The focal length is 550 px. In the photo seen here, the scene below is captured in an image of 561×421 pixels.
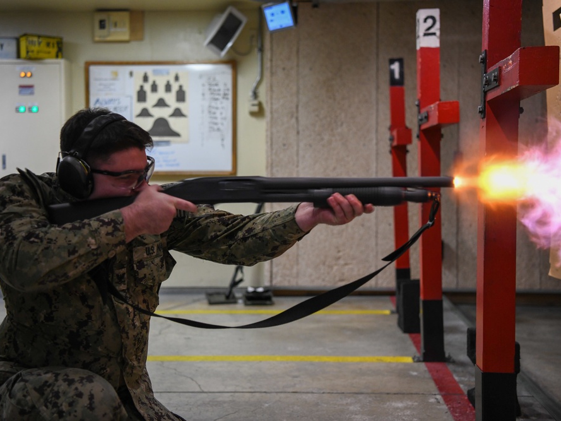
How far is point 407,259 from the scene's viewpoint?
17.7 feet

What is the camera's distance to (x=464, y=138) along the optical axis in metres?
6.07

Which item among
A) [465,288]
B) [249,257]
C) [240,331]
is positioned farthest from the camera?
[465,288]

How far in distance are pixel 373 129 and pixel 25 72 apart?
4047 millimetres

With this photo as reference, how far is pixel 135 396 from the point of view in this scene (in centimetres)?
201

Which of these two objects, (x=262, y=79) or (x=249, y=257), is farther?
(x=262, y=79)

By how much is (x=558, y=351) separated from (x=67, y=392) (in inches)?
148

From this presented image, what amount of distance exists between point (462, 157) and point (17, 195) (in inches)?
203

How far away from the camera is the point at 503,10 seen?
7.15ft

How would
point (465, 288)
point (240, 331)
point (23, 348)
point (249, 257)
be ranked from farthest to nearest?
1. point (465, 288)
2. point (240, 331)
3. point (249, 257)
4. point (23, 348)

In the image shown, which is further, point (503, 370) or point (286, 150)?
point (286, 150)

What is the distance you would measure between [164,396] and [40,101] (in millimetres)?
4441

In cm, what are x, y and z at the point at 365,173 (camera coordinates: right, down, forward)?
(97, -43, 626)

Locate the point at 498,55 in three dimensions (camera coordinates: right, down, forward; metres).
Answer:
(0.88, -0.62, 2.20)

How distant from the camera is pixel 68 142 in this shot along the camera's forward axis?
197 cm

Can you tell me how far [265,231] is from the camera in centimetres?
220

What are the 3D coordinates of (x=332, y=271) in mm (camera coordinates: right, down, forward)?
(605, 699, 6315)

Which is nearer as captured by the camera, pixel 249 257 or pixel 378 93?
pixel 249 257

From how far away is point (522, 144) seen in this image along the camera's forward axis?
19.3 ft

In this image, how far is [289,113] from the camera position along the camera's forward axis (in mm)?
6269

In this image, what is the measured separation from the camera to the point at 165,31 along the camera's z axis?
639cm

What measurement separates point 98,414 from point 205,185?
0.84 metres

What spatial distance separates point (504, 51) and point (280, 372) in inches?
93.9
